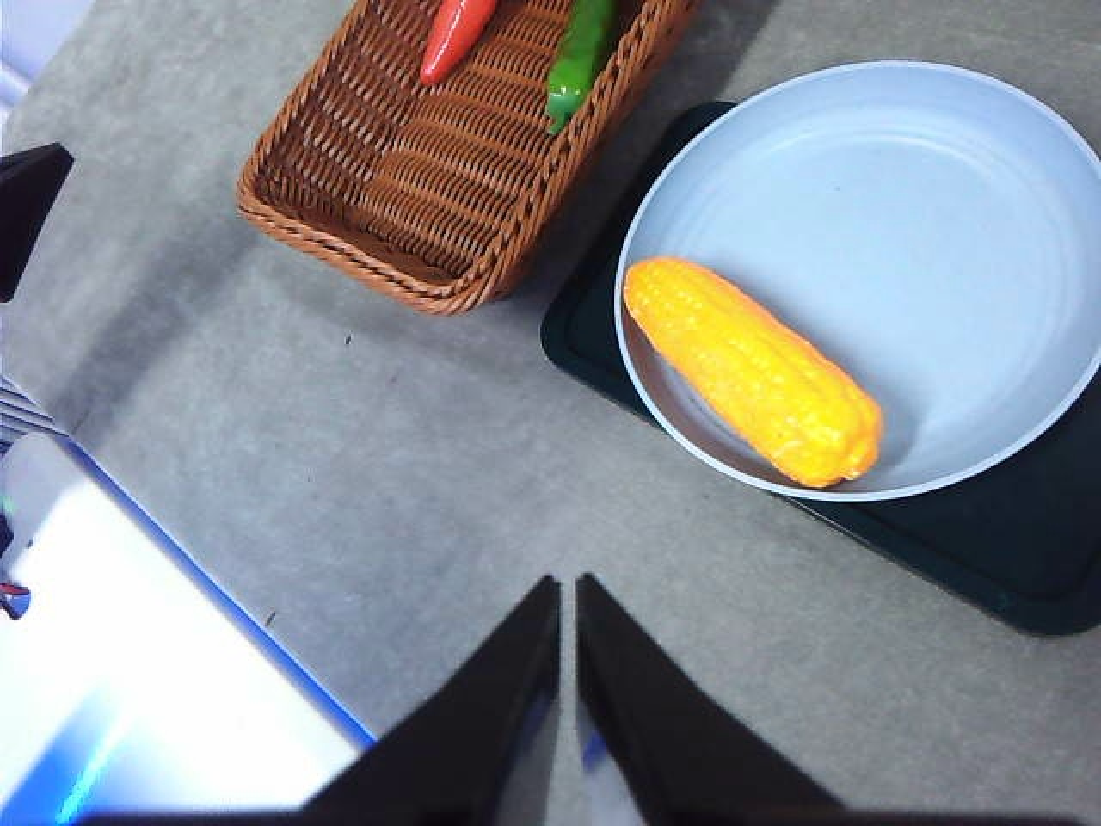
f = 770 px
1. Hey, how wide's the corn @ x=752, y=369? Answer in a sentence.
My estimate is 46 millimetres.
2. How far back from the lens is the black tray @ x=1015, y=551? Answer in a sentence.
It's about 287 millimetres away.
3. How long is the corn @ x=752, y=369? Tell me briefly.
131 millimetres.
